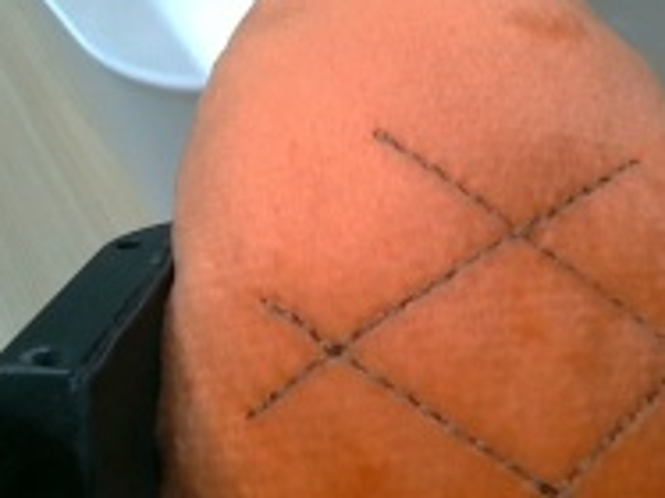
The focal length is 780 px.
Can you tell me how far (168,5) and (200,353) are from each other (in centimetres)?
34.4

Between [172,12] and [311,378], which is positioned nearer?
[311,378]

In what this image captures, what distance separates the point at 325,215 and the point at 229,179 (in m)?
0.01

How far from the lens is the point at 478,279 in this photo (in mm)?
71

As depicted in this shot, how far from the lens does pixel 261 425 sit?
0.07 meters

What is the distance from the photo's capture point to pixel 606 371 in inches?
2.79

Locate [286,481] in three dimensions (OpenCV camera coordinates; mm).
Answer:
(-4, 20, 69)

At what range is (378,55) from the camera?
79 mm

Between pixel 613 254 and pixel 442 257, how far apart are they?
1.7 cm

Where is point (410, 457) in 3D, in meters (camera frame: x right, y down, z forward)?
(0.007, 0.018, 0.068)

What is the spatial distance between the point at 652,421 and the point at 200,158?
53 millimetres

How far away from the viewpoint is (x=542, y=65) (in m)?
0.08

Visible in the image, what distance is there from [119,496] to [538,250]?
4.5 cm

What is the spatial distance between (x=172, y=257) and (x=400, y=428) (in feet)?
0.11

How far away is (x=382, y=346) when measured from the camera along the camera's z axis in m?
0.07

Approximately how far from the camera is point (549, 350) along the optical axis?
0.231 feet

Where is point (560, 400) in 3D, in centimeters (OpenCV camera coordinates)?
(2.1, 1.4, 6.9)

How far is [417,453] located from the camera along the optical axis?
6.8 cm

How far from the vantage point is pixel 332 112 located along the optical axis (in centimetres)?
7.7

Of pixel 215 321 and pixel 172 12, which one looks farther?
pixel 172 12
